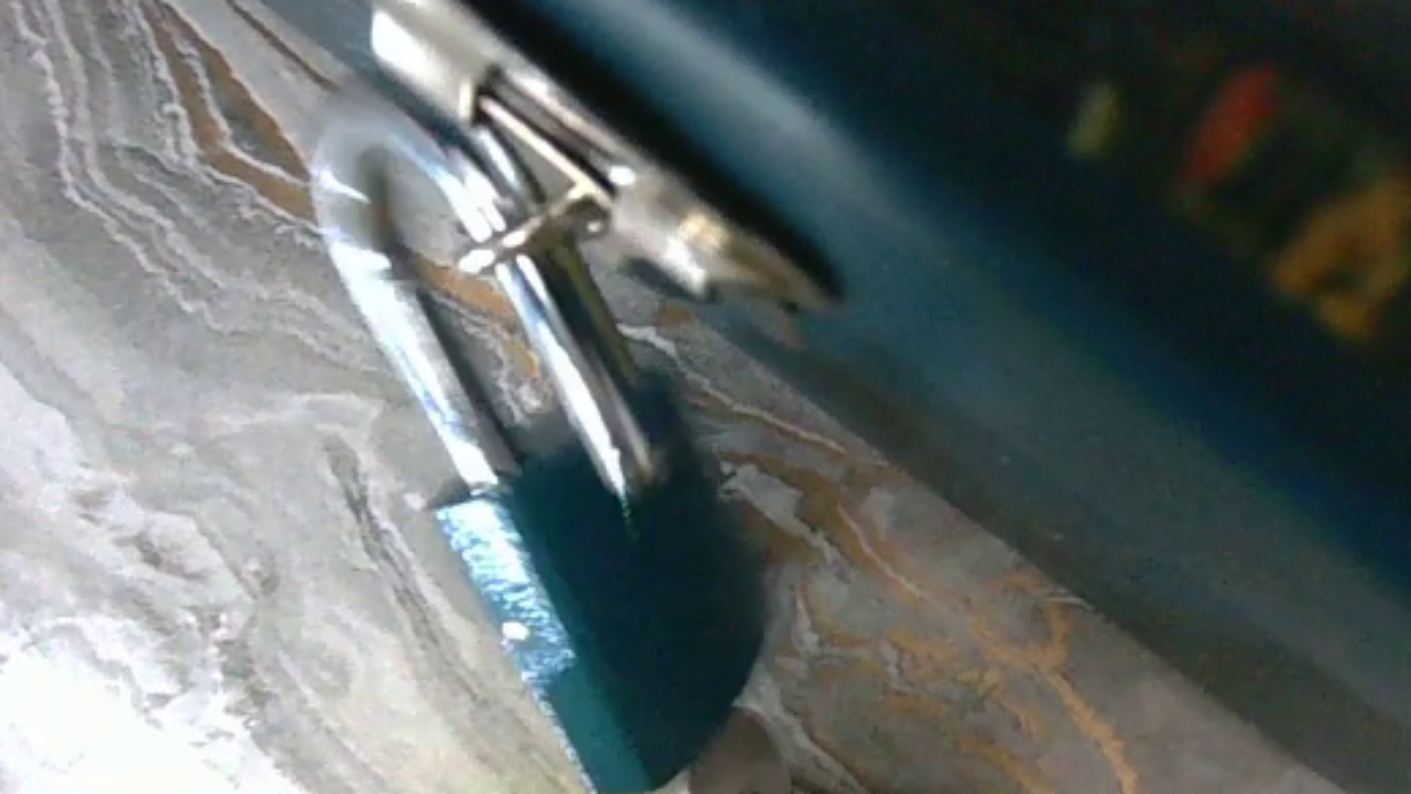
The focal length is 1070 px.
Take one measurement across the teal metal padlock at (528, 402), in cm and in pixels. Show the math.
Physical size ~ 6.0 cm
Edges: (383, 101), (697, 749)
Size in the image = sqrt((697 - 383)**2 + (749 - 101)**2) = 720 px
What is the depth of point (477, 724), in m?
0.095
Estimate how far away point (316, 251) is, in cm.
9.4
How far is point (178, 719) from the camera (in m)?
0.094
